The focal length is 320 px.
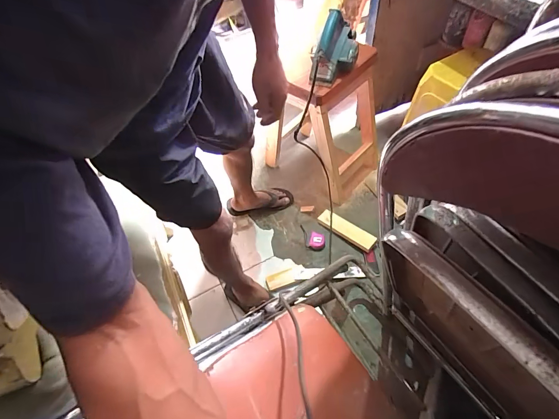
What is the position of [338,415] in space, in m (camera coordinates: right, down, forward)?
(0.103, 0.353, 0.544)

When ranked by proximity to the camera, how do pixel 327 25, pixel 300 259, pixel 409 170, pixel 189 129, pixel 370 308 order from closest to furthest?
pixel 409 170, pixel 189 129, pixel 327 25, pixel 370 308, pixel 300 259

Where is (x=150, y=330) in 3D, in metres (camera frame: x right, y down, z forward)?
(-0.112, 0.105, 0.284)

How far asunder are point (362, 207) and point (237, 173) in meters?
0.538

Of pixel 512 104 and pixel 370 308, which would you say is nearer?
pixel 512 104

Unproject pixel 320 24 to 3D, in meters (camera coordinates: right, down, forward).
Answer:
(0.161, -0.721, 1.240)

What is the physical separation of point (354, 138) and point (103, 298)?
148.2cm

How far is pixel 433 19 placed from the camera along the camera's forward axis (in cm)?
127.6

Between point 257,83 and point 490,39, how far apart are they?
1002 millimetres

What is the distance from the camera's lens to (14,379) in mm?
331

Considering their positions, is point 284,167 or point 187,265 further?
point 284,167

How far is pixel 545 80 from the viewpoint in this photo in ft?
0.690

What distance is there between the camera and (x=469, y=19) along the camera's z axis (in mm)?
1173

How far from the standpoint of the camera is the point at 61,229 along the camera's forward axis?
0.212 metres

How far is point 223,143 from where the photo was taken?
75.1 centimetres

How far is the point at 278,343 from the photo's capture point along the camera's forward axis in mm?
577

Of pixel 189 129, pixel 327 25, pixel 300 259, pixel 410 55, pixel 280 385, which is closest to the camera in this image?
pixel 280 385

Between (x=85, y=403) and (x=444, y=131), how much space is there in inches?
13.83

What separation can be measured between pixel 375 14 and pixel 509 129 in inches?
45.92

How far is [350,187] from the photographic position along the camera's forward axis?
1.325m

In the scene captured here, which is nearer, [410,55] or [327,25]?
[327,25]

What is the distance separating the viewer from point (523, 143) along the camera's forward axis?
0.695 ft

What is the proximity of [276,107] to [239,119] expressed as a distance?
0.469 ft
